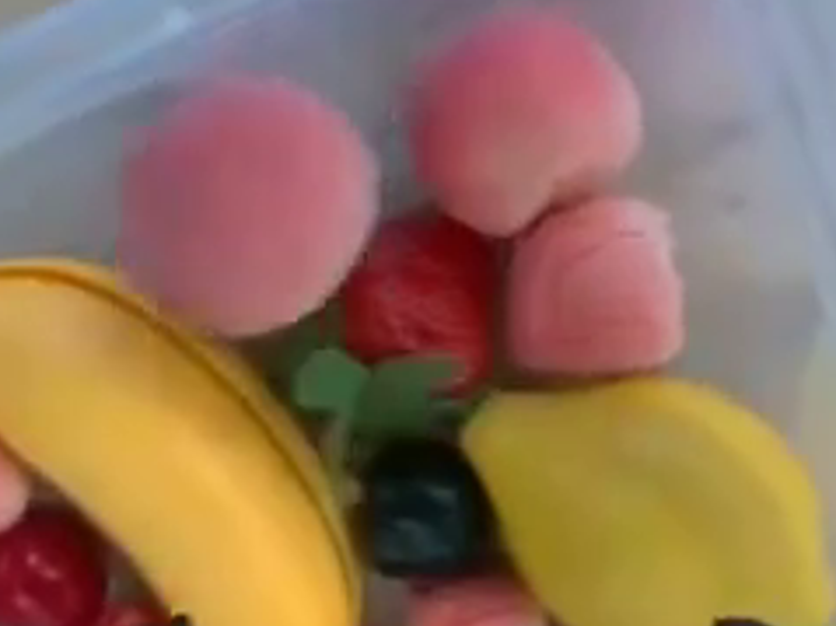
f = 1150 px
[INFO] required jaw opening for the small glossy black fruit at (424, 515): 22 millimetres
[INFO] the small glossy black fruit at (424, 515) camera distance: 185 millimetres
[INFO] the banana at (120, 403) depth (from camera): 167 millimetres
